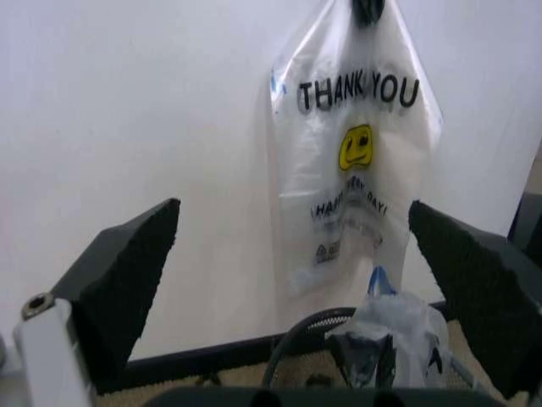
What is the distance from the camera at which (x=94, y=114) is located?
15.33 inches

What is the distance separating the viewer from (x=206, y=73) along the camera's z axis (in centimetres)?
40.9

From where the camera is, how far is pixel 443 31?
0.48 metres

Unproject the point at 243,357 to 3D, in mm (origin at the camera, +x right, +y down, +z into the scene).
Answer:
(-57, 244, 592)

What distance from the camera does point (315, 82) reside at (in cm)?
41.3

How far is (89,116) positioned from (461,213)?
73.7 cm

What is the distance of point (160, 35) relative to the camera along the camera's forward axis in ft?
1.25

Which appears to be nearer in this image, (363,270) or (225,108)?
(225,108)

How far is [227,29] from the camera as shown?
0.40 m

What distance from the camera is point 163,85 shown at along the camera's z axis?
39.9 cm

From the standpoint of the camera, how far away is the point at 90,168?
0.41 meters

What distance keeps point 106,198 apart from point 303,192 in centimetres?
30.8

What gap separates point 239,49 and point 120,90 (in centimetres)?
17.3

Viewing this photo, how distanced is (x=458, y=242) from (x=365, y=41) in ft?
1.28

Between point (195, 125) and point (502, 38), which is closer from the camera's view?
point (195, 125)

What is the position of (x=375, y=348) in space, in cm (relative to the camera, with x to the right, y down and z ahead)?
(9.5, 9.8, 25.0)

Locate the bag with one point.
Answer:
(394, 326)

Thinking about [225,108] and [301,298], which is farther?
[301,298]
